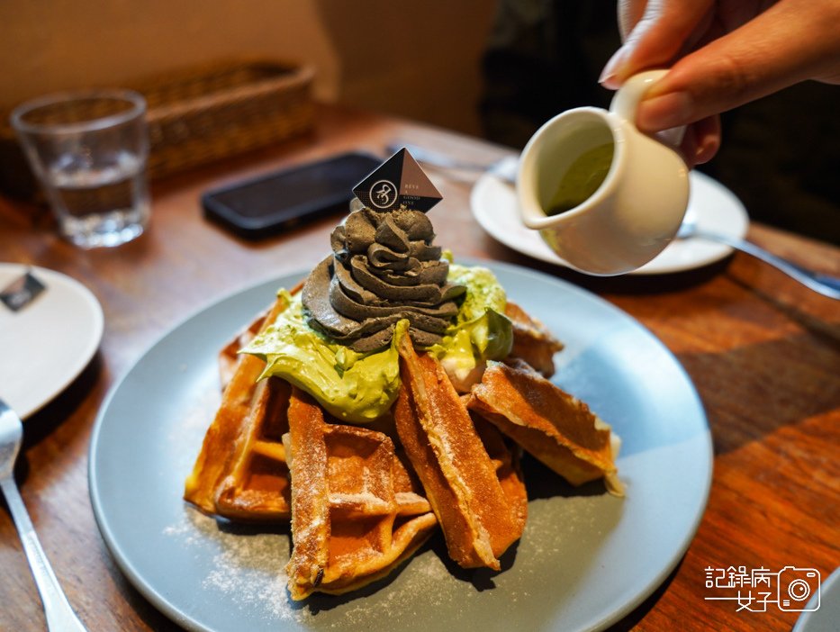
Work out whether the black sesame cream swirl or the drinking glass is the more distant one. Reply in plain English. That would be the drinking glass.
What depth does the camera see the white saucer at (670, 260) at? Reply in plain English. 515 millimetres from the camera.
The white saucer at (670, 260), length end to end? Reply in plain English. 146 millimetres or so.
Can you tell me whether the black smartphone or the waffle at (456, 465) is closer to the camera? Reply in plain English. The waffle is closest.
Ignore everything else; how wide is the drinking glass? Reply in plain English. Somewhere near 65 millimetres.
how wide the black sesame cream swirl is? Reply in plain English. Around 57 millimetres across.
